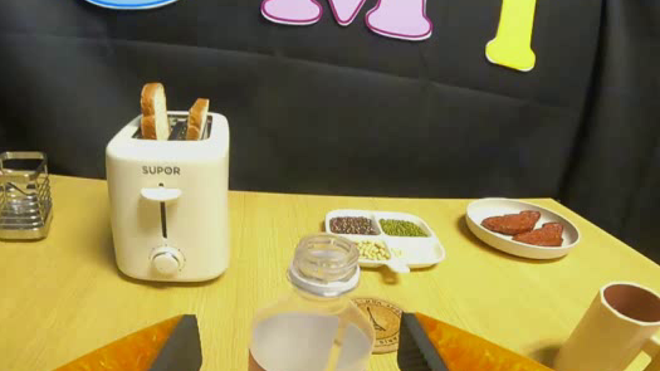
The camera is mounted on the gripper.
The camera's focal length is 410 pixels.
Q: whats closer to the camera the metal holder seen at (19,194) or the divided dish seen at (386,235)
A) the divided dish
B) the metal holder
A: B
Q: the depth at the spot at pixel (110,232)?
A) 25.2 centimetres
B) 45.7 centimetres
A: B
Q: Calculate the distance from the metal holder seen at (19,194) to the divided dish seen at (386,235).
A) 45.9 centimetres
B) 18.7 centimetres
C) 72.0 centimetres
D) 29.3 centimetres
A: A
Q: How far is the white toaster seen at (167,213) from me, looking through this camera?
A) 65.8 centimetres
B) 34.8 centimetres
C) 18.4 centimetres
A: B
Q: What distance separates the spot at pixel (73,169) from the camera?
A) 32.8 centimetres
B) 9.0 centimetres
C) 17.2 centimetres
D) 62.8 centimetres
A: D
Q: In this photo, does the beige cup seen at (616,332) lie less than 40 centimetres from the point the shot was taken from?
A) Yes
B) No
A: A
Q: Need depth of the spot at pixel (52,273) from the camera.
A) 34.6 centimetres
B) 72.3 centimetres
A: A
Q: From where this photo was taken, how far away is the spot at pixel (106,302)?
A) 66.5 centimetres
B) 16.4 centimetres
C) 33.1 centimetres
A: C
